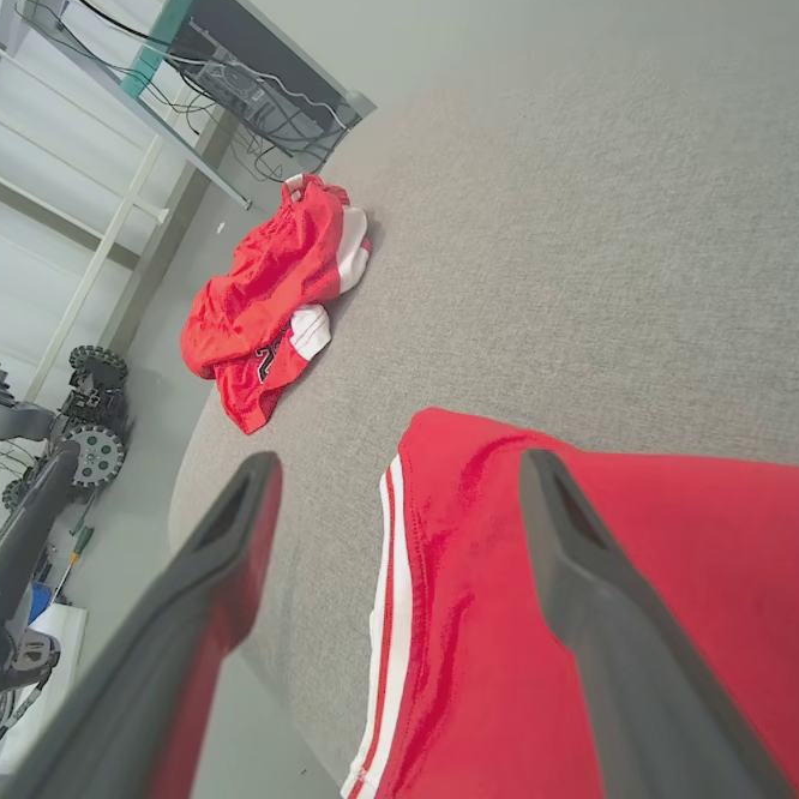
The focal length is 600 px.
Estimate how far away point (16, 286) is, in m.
1.972
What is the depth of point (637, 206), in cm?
26.5
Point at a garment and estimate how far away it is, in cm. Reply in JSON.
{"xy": [256, 326], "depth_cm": 46.6}
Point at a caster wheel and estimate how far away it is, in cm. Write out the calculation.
Pixel: (101, 449)
Endpoints: (93, 425), (101, 487)
Span in the image = √((101 − 93)² + (487 − 425)²) = 63 px
Actual span ≈ 17.9 cm
Depth = focal length × actual span ÷ span in the image = 600 × 17.9 ÷ 63 = 170.5 cm
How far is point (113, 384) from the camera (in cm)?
186.7
